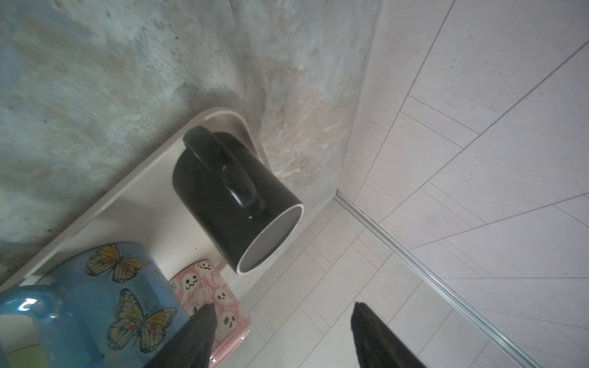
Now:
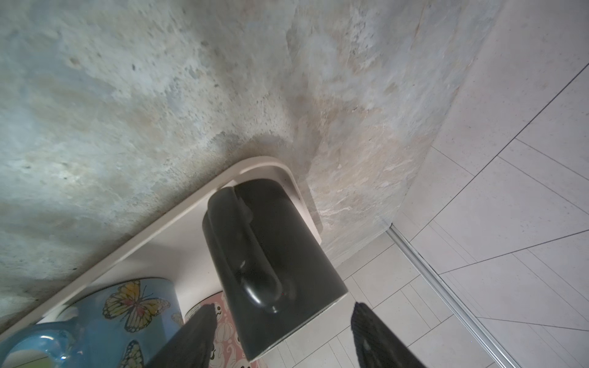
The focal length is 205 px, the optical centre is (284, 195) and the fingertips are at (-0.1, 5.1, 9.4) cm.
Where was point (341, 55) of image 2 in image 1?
[272, 19]
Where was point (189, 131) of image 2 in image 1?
[156, 80]
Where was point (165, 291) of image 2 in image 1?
[143, 254]
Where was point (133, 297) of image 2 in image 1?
[113, 256]
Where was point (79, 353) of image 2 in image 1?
[68, 314]
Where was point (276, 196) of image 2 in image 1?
[237, 146]
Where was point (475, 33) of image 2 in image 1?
[368, 10]
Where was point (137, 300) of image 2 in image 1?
[119, 259]
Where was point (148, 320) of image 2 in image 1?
[134, 272]
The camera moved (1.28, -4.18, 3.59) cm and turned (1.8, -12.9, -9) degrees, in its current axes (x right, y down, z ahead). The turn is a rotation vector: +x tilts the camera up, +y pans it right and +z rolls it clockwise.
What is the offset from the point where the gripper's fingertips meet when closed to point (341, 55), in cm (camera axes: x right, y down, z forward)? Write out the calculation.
In image 1: (272, 19)
Lens distortion: small, but non-square pixels can throw off triangulation
Depth ≈ 12.8 cm
Right of the camera ≈ 3.5 cm
Down from the camera ≈ -8.2 cm
Offset = (right, down, depth) - fingertips = (3.5, -8.2, 12.8) - (-0.1, 5.1, 9.4) = (3.6, -13.3, 3.4) cm
Between the fingers? no
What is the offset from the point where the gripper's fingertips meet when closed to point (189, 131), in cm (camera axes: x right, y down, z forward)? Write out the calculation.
In image 1: (156, 80)
Lens distortion: small, but non-square pixels can throw off triangulation
Depth ≈ 11.2 cm
Right of the camera ≈ -5.2 cm
Down from the camera ≈ -3.3 cm
Offset = (right, down, depth) - fingertips = (-5.2, -3.3, 11.2) - (-0.1, 5.1, 9.4) = (-5.1, -8.4, 1.8) cm
Between the fingers? no
